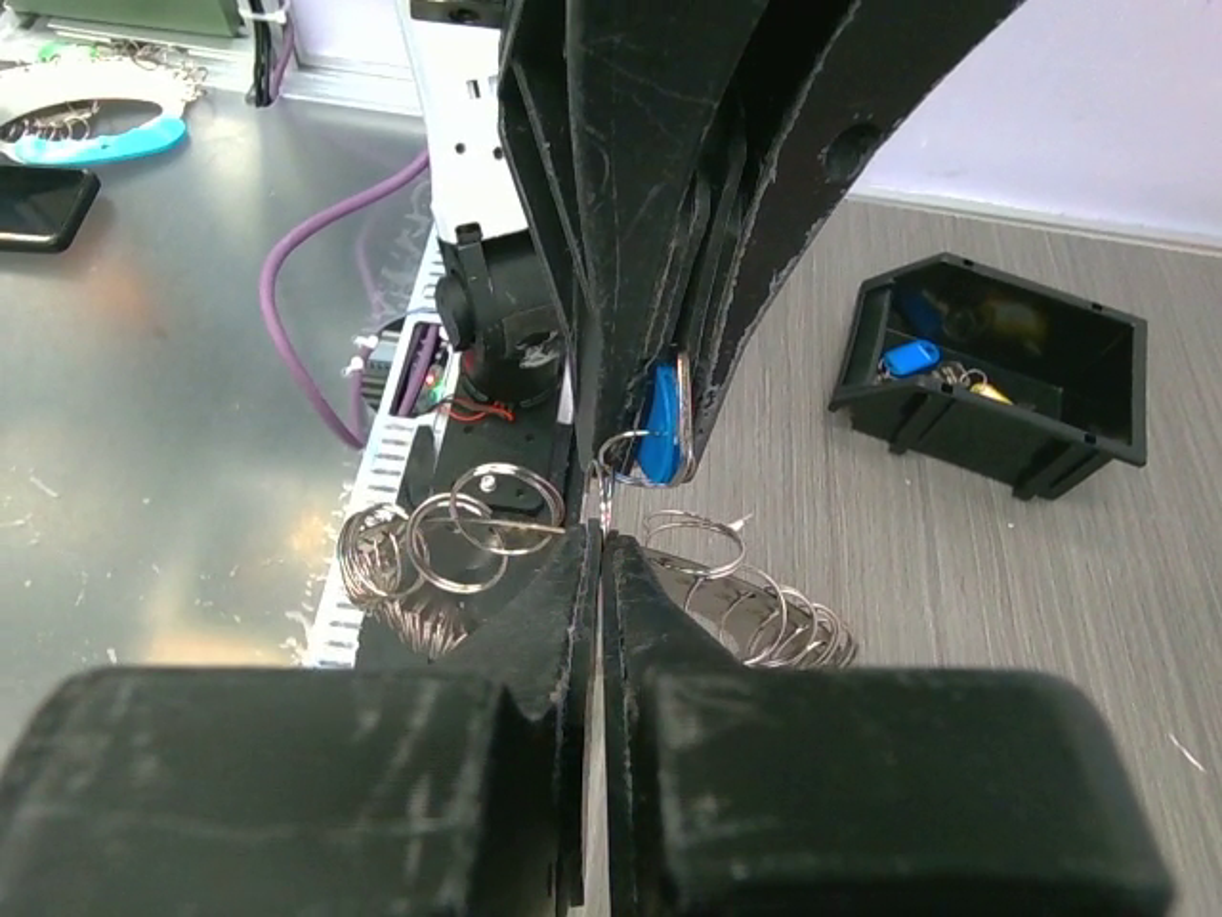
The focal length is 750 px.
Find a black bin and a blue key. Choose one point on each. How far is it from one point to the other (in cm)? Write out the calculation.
Black bin: pixel (1062, 354), depth ≈ 52.6 cm
Blue key: pixel (909, 358), depth ≈ 54.4 cm
Offset in the image plane ≈ 10.2 cm
Depth offset = 54.4 − 52.6 = 1.8 cm
Straight-line distance = √(offset in the image plane² + depth offset²) = √(10.2² + 1.8²) = 10.4 cm
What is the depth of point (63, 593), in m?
0.419
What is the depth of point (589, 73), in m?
0.086
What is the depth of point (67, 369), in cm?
48.7
